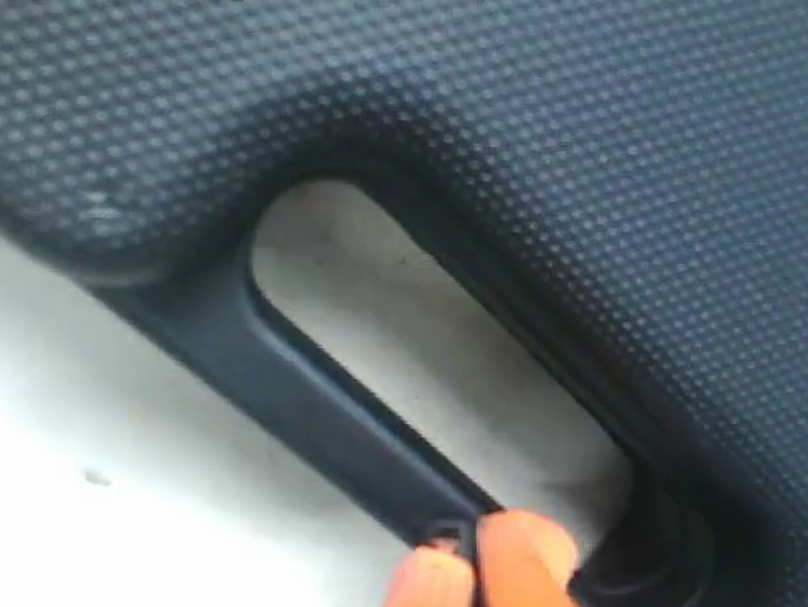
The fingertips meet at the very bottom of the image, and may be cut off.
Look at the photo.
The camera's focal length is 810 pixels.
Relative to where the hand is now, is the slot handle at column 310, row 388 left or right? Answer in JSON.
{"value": "left"}
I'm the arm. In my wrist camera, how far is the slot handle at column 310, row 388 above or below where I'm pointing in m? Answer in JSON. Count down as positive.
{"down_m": -0.028}
